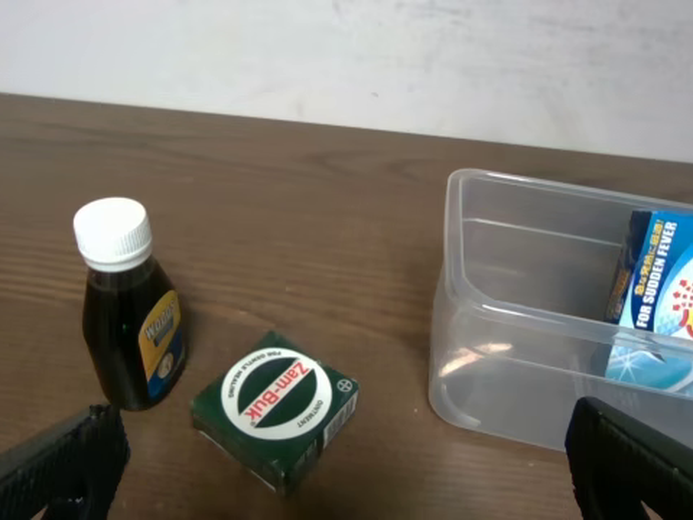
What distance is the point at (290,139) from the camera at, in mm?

545 millimeters.

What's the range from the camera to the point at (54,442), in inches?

2.9 inches.

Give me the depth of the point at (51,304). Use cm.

30.4 centimeters.

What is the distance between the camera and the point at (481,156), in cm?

55.8 centimeters.

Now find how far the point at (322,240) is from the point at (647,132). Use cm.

45.1 centimeters.

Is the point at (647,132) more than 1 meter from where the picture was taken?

No.

